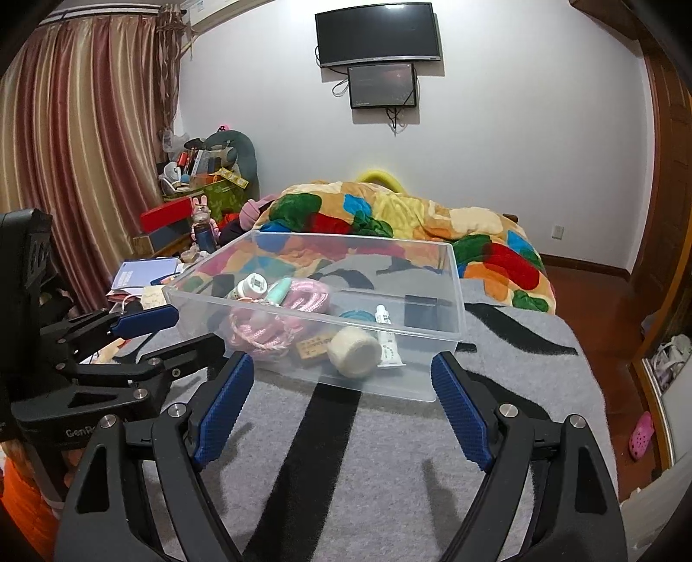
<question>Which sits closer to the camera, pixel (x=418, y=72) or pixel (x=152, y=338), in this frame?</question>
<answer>Pixel (x=152, y=338).</answer>
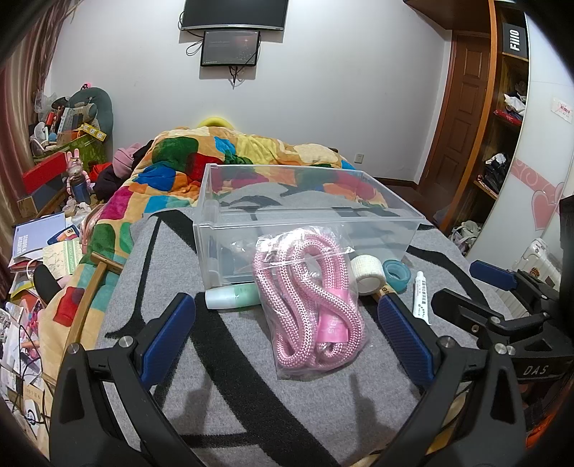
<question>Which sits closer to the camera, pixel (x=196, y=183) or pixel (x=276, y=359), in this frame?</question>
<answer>Pixel (x=276, y=359).</answer>
